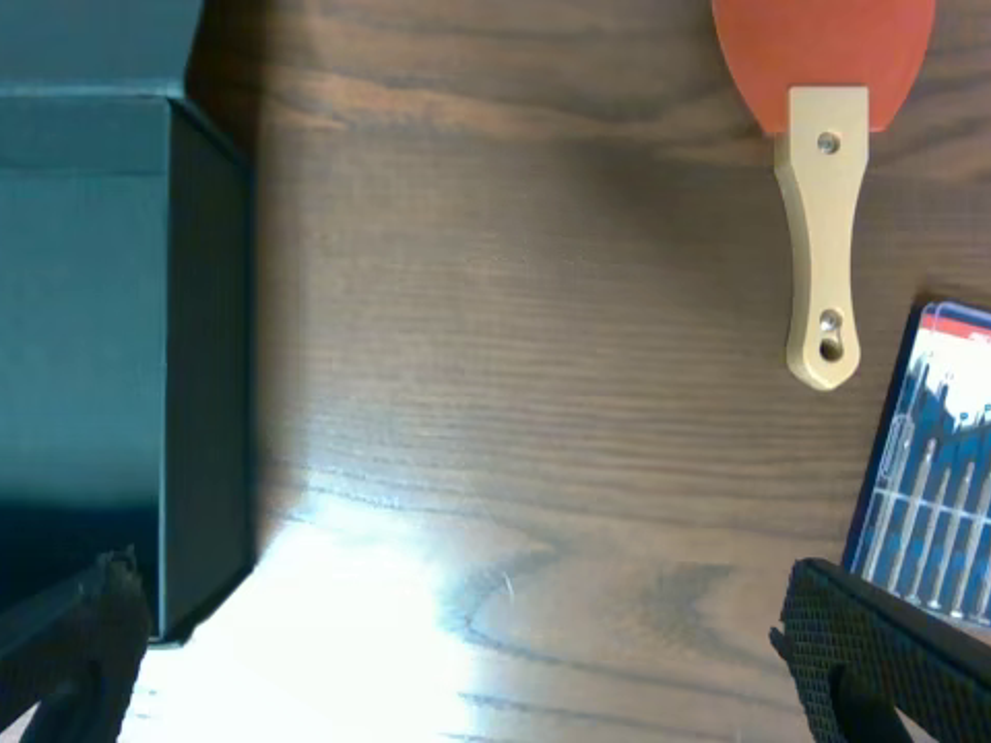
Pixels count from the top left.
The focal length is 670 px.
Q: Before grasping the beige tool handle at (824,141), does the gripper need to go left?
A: No
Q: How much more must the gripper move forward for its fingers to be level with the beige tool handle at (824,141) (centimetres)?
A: Approx. 22.6 cm
